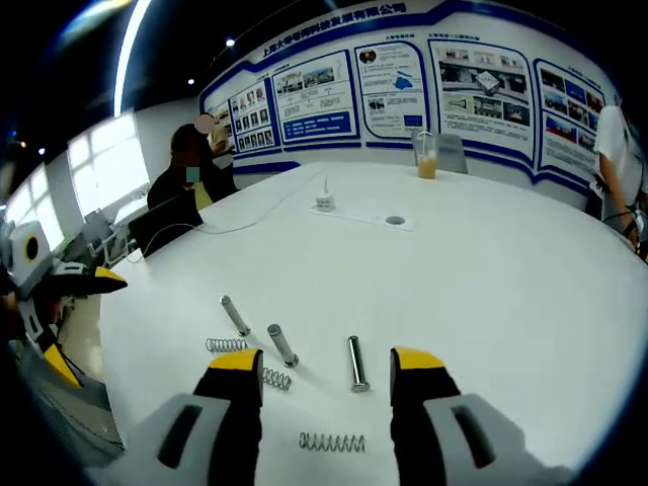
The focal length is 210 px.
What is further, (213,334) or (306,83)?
(306,83)

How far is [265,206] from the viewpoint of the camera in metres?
0.607

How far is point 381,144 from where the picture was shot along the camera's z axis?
1957 mm

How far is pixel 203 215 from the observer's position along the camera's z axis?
64.9 centimetres

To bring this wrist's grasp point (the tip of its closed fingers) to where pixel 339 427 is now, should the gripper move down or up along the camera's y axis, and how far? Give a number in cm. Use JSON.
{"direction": "down", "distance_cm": 8.6}

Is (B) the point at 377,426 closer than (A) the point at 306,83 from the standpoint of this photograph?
Yes

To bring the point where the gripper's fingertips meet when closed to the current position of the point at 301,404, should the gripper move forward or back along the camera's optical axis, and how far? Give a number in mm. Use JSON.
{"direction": "forward", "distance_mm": 28}

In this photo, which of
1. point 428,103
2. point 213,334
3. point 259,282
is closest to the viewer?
point 213,334

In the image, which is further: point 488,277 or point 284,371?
point 488,277

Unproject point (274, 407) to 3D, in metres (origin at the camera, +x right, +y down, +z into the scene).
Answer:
(-0.048, 0.143, 0.151)

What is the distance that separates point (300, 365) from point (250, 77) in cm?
356.5

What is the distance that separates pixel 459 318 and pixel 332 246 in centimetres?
23.6

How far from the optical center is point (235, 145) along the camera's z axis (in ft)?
10.604

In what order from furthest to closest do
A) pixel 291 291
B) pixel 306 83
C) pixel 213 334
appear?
pixel 306 83, pixel 291 291, pixel 213 334

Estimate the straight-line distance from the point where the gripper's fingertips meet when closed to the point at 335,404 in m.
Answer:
0.078

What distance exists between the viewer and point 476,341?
174mm

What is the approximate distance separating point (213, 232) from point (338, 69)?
7.341ft

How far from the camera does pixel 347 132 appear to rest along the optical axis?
2.078 meters

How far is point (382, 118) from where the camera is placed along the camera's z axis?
178.2 centimetres

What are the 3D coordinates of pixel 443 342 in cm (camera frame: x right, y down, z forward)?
(12.2, 9.7, 18.5)

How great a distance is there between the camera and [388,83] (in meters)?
1.509

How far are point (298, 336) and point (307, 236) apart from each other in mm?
227

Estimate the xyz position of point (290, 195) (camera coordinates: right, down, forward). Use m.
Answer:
(-0.120, -0.174, 0.655)

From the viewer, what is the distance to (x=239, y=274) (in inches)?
13.11

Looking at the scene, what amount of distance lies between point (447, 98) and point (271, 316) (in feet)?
6.853

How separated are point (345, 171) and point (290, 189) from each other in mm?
280

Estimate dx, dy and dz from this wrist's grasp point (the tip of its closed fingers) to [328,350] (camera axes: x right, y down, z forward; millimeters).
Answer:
(-3, 42, 77)
